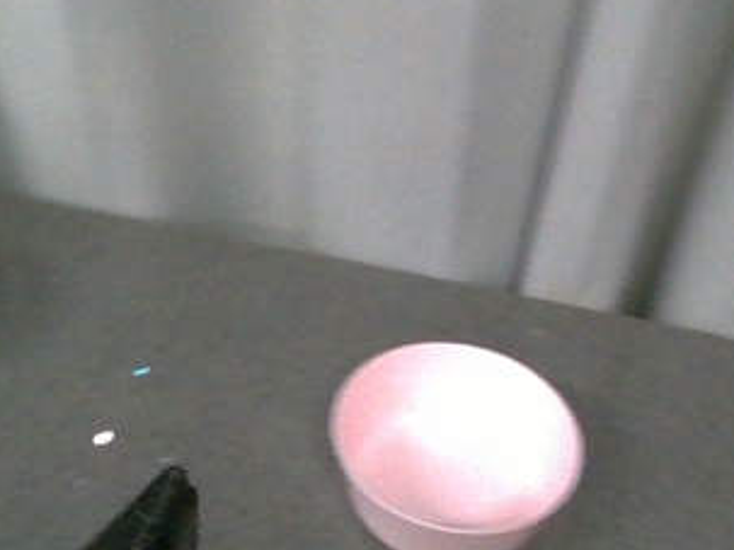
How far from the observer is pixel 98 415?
21.51 inches

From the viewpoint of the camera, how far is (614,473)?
20.64 inches

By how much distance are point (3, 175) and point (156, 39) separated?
0.16 metres

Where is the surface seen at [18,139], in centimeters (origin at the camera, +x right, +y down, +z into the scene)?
(-22.7, -8.8, 63.5)

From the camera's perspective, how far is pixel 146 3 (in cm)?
56.7

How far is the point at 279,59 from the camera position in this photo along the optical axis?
569 millimetres

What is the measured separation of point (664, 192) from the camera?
584mm

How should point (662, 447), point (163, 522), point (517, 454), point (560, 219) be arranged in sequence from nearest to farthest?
point (163, 522) → point (517, 454) → point (662, 447) → point (560, 219)

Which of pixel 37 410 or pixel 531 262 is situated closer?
pixel 37 410

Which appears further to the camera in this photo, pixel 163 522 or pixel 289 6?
pixel 289 6

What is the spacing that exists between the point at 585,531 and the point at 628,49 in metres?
0.26

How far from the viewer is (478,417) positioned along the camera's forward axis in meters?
0.52

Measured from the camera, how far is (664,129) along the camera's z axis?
55.3cm

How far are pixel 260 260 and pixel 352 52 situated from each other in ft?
0.59

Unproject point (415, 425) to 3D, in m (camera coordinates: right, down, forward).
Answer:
(0.027, 0.082, 0.529)

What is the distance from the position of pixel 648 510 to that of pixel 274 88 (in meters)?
0.32

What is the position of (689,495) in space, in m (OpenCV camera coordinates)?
(0.174, 0.119, 0.513)

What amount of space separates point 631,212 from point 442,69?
14.9 cm

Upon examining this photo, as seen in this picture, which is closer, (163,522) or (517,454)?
(163,522)

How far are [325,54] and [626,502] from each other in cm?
30.1

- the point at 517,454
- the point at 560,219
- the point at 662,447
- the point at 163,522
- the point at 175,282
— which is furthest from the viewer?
the point at 175,282

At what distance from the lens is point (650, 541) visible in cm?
48.5

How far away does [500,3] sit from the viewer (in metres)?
0.52
